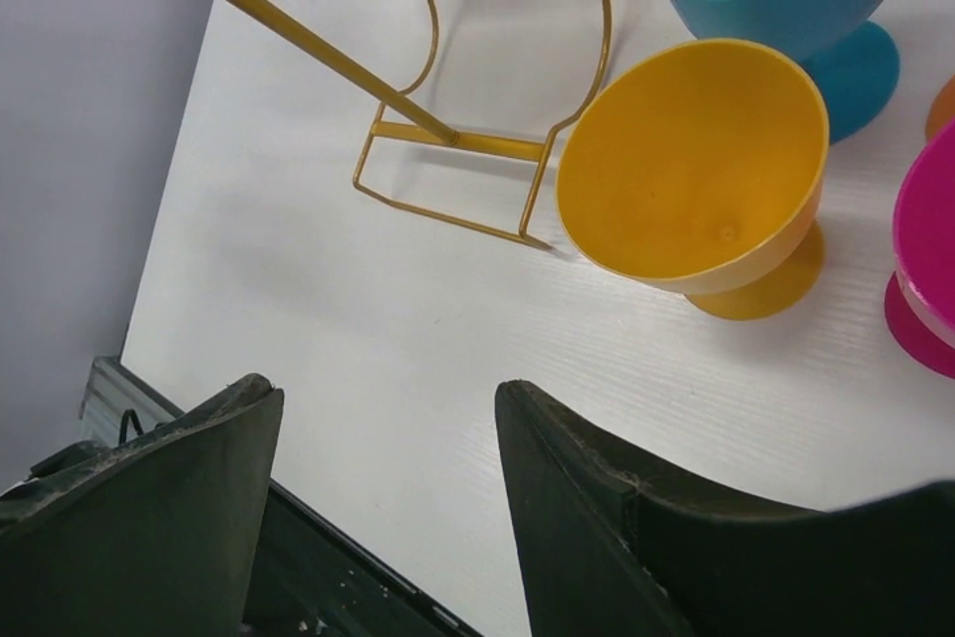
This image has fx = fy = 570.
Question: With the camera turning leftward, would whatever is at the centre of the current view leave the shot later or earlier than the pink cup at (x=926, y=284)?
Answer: later

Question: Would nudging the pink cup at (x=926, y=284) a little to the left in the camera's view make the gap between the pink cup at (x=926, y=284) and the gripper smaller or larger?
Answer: smaller

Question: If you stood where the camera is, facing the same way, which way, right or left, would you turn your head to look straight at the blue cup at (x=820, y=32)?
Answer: right

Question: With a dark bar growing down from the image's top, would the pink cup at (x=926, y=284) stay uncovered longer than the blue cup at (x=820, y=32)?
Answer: yes

